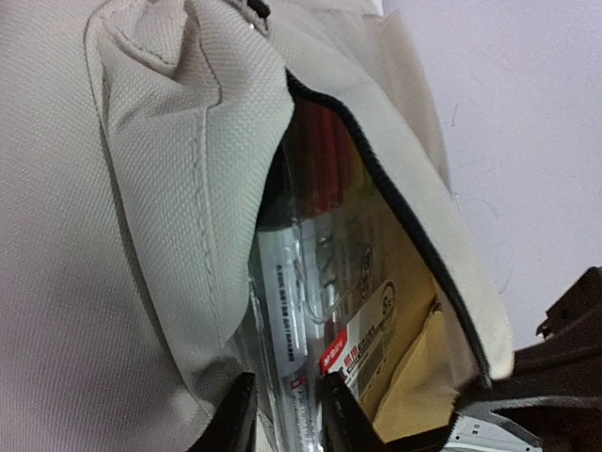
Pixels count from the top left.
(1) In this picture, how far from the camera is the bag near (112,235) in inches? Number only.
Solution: 2.9
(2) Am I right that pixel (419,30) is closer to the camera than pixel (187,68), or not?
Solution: Nope.
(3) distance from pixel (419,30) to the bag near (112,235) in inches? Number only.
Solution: 23.6
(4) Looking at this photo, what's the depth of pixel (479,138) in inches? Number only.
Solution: 18.5
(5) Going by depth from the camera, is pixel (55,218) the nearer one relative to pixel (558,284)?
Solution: Yep.
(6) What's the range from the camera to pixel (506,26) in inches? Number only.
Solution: 15.5
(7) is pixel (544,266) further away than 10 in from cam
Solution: Yep.
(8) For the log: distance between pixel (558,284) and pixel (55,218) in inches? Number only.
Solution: 25.6
